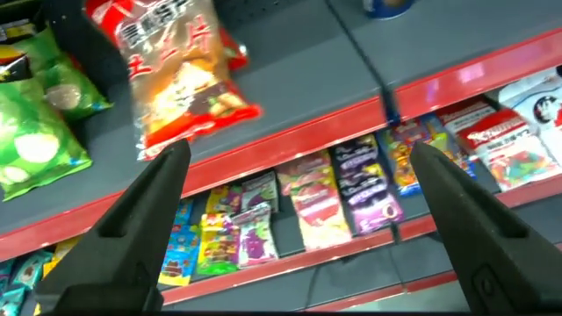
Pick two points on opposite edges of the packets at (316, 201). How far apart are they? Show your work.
Physical size ~ 11.0 cm
Opposite edges: (294, 207), (339, 195)
Size in the image = sqrt((339 - 294)**2 + (207 - 195)**2) = 47 px
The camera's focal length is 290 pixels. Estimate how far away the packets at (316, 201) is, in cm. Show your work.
Depth = focal length * physical size / size in the image = 290 * 11.0 / 47 = 67.9 cm
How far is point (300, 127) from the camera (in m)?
0.343
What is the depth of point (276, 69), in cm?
42.0
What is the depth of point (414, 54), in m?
0.341
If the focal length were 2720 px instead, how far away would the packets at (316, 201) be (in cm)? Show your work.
Depth = focal length * physical size / size in the image = 2720 * 11.0 / 47 = 636.6 cm
